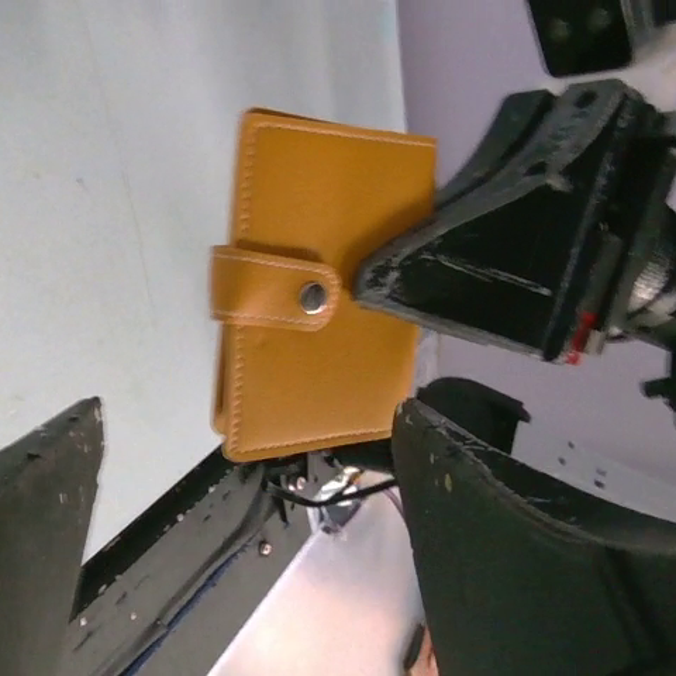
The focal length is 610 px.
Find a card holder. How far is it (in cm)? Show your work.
Location: (316, 197)
Edge pixels: (296, 453), (335, 124)
Apparent size = sqrt((335 - 296)^2 + (453 - 124)^2) = 331 px
True size: about 10.5 cm
Depth = focal length * true size / apparent size = 610 * 10.5 / 331 = 19.4 cm
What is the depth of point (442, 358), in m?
0.80
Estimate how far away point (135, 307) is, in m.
0.33
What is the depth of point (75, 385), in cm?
30.2
